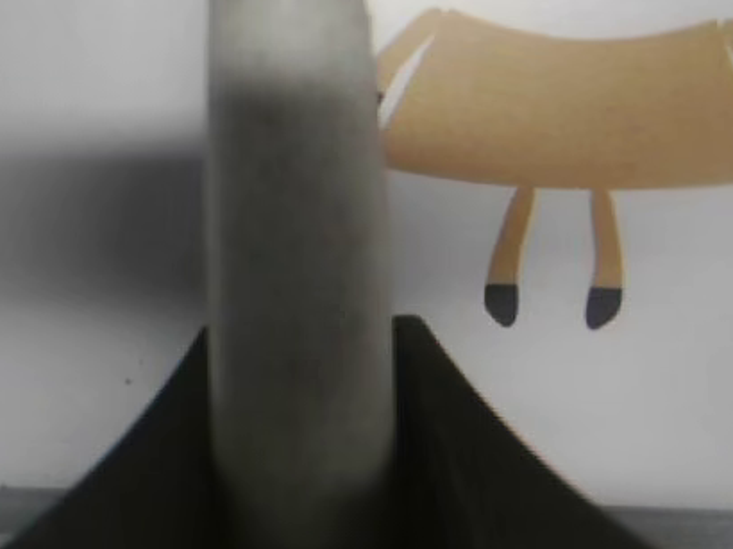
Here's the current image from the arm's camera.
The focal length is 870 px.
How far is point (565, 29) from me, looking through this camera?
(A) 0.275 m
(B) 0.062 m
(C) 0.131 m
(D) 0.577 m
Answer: C
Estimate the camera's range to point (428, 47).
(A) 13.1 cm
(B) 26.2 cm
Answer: A
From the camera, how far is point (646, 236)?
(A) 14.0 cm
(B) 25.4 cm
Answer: A
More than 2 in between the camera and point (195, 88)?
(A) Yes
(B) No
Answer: A
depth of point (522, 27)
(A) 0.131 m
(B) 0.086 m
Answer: A
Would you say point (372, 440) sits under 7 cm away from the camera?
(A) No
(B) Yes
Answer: A
